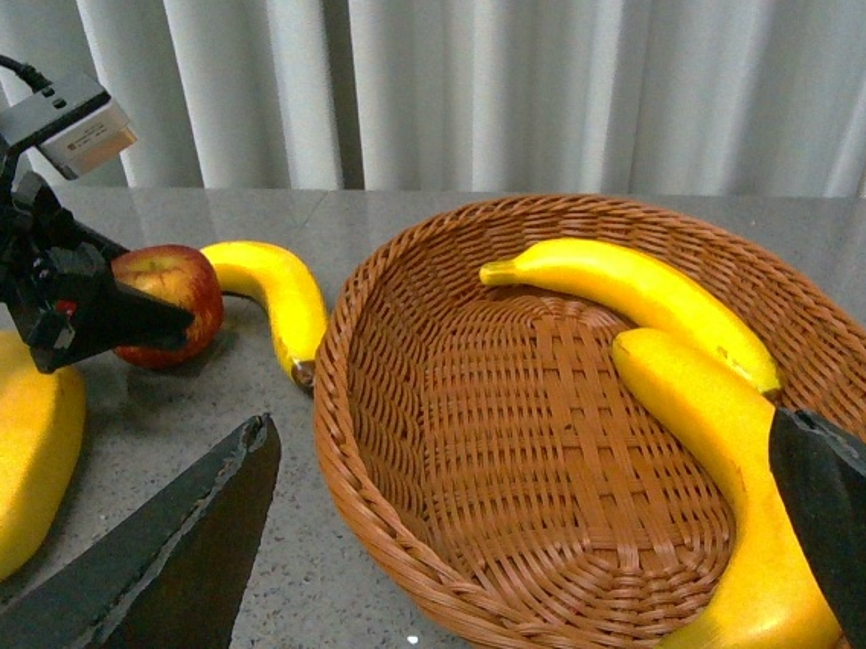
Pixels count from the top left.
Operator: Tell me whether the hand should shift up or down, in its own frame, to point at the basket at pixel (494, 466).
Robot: down
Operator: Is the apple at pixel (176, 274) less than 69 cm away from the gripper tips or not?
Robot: yes
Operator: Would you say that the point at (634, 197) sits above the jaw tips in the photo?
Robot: yes
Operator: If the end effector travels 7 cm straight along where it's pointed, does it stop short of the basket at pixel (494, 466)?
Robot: yes
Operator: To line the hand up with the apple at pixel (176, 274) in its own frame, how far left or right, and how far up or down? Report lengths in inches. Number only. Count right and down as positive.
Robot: -6.7, 3.8
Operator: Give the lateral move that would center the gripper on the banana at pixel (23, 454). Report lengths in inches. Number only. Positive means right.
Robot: -7.8
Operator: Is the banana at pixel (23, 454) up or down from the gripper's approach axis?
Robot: down
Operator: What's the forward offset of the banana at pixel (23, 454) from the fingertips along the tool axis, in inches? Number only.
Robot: 4.5
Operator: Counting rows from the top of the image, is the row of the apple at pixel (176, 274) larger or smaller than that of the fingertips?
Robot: smaller
